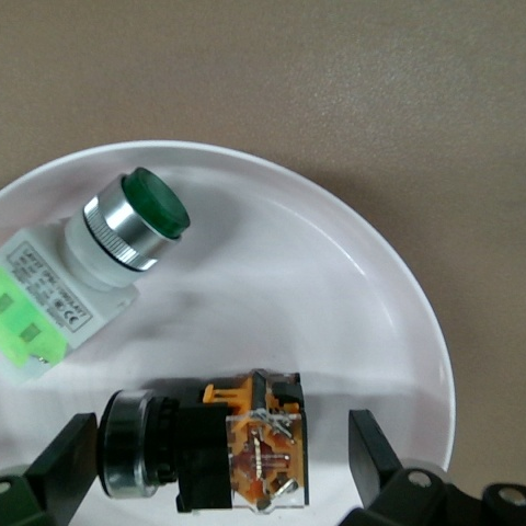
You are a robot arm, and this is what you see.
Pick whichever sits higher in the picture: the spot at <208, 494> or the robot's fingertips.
The robot's fingertips are higher in the picture.
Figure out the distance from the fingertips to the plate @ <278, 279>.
Something like 6.1 centimeters.
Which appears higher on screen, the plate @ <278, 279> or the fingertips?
In the frame, the plate @ <278, 279> appears higher than the fingertips.
